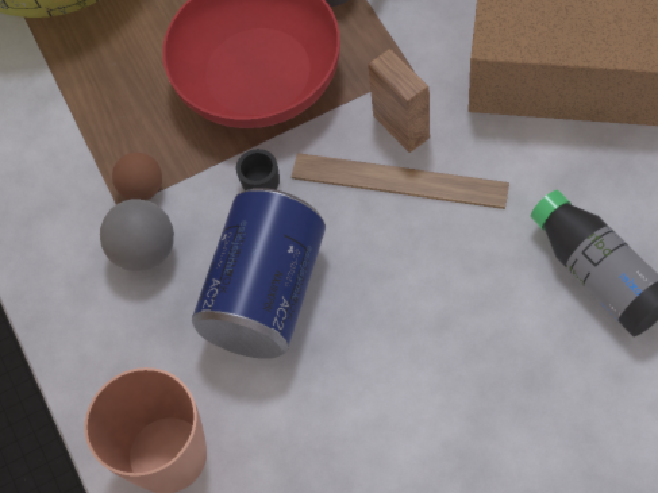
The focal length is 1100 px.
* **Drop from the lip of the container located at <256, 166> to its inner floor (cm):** 1.9
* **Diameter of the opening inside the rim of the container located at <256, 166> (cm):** 2.6
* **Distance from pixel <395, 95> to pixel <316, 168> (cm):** 9.5
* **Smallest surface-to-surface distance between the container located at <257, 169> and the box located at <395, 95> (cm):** 9.3
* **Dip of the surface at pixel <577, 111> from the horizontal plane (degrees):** 90
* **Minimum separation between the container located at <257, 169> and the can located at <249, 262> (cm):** 2.5
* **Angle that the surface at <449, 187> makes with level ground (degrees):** 0
